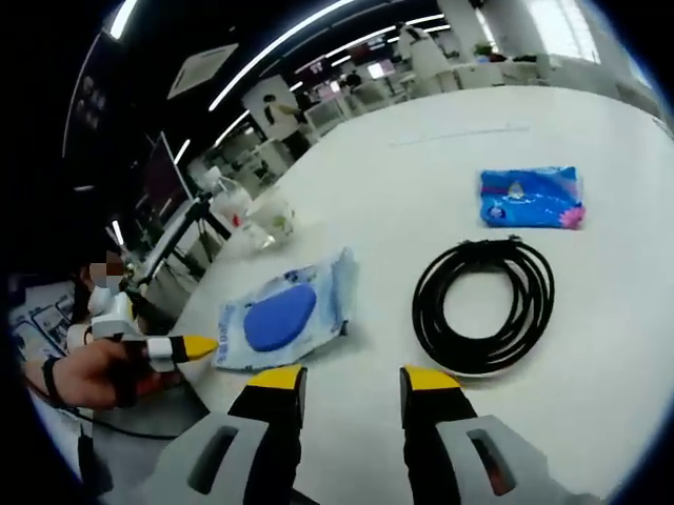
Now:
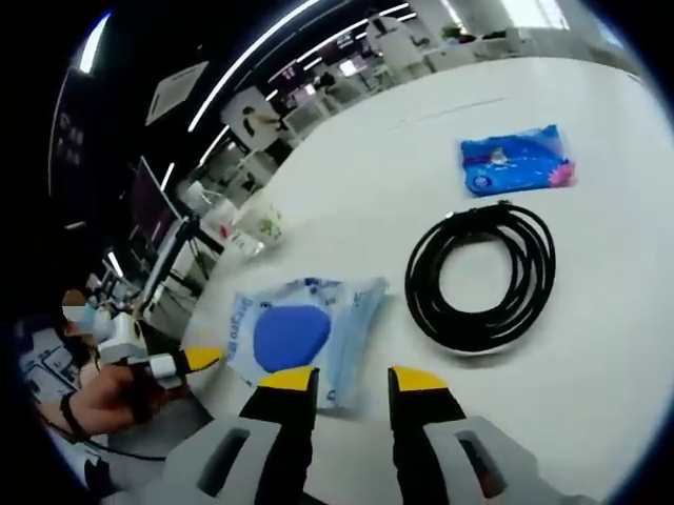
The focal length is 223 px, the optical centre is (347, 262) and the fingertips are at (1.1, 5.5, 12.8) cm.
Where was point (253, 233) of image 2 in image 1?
[265, 226]
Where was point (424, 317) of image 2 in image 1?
[426, 335]
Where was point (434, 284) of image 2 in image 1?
[438, 305]
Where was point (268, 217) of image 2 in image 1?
[283, 214]
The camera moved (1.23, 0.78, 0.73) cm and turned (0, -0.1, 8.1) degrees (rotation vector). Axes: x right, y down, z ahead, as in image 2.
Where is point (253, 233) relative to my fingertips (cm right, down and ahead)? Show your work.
Match in image 1: (265, 226)
Lens distortion: small
Corrected for the turn = (265, 226) rotated by (0, 0.1, -8.1) degrees = (261, 238)
Shift in x = 261 - 253 = 8 px, too small to triangulate
Estimated depth: about 32.2 cm
Right of the camera: about -14.6 cm
Down from the camera: about -4.5 cm
Offset = (right, down, depth) - fingertips = (-14.6, -4.5, 32.2) - (1.1, 5.5, 12.8) = (-15.7, -10.0, 19.4) cm
Would closing now pinch that exact spot? no
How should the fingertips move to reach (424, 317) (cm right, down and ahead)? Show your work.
Match in image 1: (426, 335)
Lens distortion: too large to triangulate
Estimated depth: about 14.3 cm
Right of the camera: about 5.3 cm
Down from the camera: about 3.8 cm
Offset = (right, down, depth) - fingertips = (5.3, 3.8, 14.3) - (1.1, 5.5, 12.8) = (4.2, -1.7, 1.5) cm
Would closing now pinch that exact spot? no
